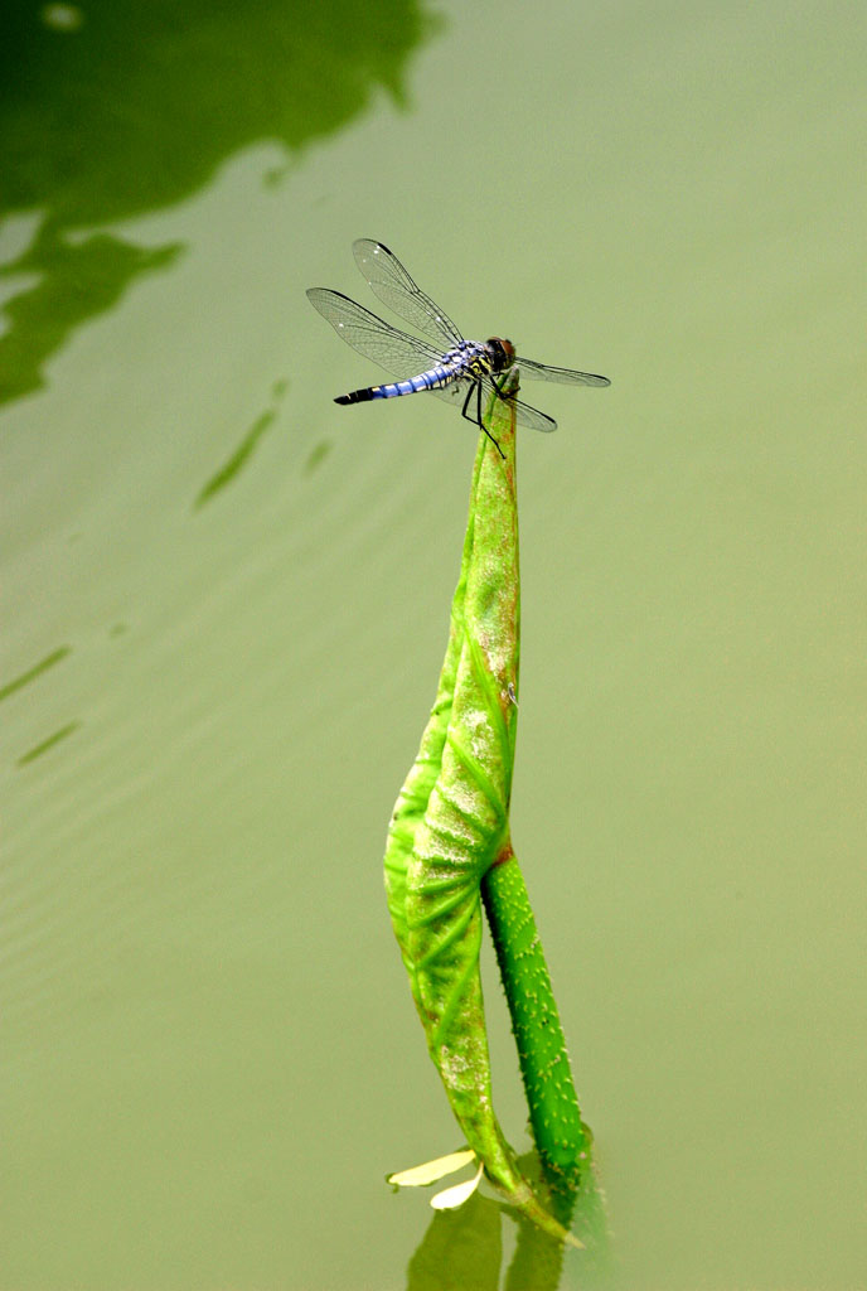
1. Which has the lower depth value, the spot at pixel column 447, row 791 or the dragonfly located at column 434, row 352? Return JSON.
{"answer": "spot at pixel column 447, row 791"}
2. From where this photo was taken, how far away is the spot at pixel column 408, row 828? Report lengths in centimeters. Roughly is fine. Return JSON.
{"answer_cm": 34}
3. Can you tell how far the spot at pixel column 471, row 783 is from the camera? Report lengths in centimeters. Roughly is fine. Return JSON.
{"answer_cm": 33}
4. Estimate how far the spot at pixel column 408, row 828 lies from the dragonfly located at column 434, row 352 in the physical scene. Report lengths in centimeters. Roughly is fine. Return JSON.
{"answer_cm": 13}
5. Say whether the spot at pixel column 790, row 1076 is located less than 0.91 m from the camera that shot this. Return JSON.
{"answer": true}
